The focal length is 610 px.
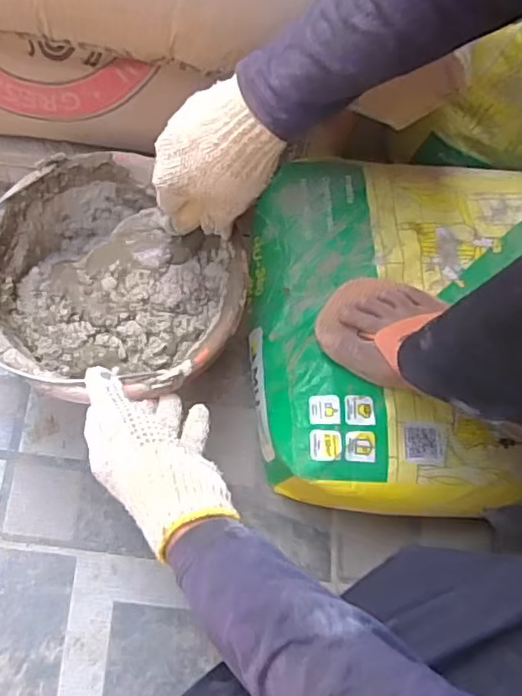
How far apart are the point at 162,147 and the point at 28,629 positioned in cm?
45.6

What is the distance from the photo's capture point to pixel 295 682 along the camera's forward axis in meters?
0.303

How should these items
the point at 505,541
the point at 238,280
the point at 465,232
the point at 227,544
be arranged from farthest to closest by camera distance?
the point at 465,232
the point at 238,280
the point at 505,541
the point at 227,544

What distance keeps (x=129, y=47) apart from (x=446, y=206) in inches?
14.30

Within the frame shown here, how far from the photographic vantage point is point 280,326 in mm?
613

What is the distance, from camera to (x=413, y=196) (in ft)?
2.207

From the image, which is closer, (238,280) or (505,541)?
(505,541)

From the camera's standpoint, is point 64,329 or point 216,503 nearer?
point 216,503

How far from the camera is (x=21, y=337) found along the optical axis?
1.746ft

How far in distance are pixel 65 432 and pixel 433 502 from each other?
0.366m

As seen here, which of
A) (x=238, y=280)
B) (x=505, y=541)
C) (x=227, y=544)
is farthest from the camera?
(x=238, y=280)

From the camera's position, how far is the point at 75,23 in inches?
18.16

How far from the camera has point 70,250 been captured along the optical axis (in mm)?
630

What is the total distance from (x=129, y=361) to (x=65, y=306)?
84 mm

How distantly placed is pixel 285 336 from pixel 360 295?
0.259ft

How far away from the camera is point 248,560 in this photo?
1.122 ft

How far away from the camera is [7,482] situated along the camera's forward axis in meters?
0.590

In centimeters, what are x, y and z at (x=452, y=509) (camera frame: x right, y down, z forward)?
(16.9, 14.9, 60.8)

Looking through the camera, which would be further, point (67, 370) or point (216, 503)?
point (67, 370)

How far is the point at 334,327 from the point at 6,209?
0.321m

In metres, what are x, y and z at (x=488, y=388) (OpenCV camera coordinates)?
(0.153, 0.028, 0.465)

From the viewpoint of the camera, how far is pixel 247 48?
48.7cm

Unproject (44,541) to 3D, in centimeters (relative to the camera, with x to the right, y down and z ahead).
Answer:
(-22.0, 19.4, 58.1)
